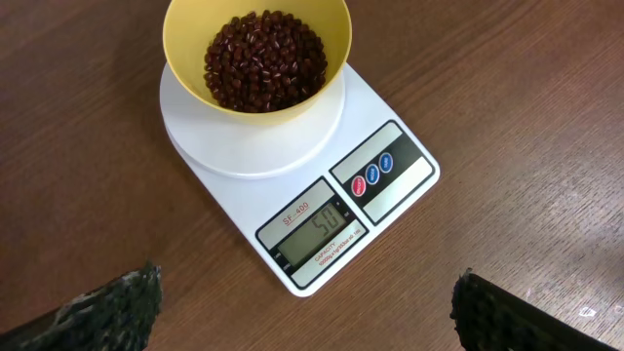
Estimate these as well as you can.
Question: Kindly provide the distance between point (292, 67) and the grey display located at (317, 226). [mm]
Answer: The grey display located at (317, 226) lies at a distance from point (292, 67) of about 119 mm.

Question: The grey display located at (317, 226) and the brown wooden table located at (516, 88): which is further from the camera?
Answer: Between the grey display located at (317, 226) and the brown wooden table located at (516, 88), the one lying at greater depth is the brown wooden table.

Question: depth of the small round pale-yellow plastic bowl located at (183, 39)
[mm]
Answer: The image puts the small round pale-yellow plastic bowl located at (183, 39) at a depth of 215 mm.

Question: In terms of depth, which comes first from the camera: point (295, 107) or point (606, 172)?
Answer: Of point (295, 107) and point (606, 172), the one in front from the camera's view is point (295, 107).

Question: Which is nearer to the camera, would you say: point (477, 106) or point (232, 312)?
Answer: Comparing point (477, 106) and point (232, 312), the smaller distance from the camera belongs to point (232, 312).

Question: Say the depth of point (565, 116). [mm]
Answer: Point (565, 116) is at a depth of 281 mm.

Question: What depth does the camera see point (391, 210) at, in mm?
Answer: Relative to the camera, point (391, 210) sits at a depth of 245 mm.

